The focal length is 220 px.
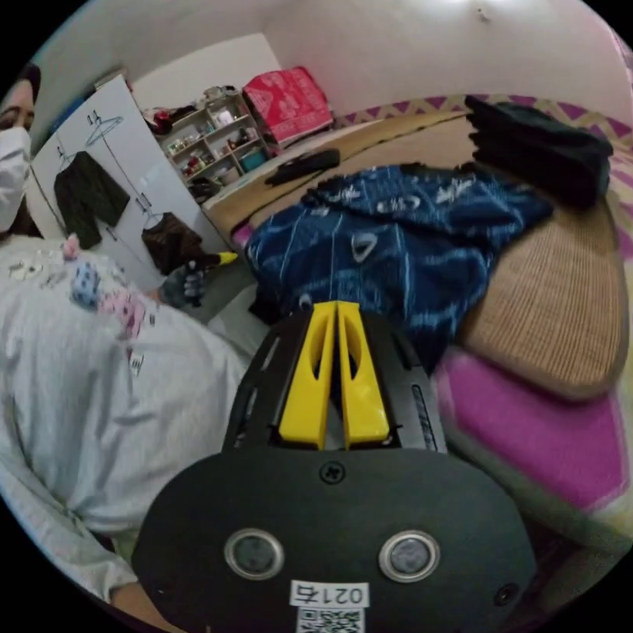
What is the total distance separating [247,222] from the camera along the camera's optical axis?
716 millimetres

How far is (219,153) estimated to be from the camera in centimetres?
211.3

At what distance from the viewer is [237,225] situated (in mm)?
728

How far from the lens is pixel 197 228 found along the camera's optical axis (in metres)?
2.079

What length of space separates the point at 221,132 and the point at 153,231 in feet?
4.977

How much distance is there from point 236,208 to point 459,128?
118.4 centimetres

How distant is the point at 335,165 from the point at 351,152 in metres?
0.215

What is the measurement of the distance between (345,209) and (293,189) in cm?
42.4

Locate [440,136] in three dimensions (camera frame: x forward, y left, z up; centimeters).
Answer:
(64.2, -51.9, 77.7)

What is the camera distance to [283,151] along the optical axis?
2235 millimetres

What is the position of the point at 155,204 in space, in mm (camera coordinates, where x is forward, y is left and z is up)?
(1730, 1701, 1110)

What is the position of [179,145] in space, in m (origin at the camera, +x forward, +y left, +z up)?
(1.845, 1.738, 2.015)

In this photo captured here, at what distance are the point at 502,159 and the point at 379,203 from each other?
0.357 meters

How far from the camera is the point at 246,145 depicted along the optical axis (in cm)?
220.2

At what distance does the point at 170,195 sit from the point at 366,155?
2.099 meters

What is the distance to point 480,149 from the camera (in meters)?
0.364

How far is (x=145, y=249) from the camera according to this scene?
1906 millimetres

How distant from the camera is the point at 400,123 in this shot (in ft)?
3.729

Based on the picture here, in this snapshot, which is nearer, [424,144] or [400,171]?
[400,171]
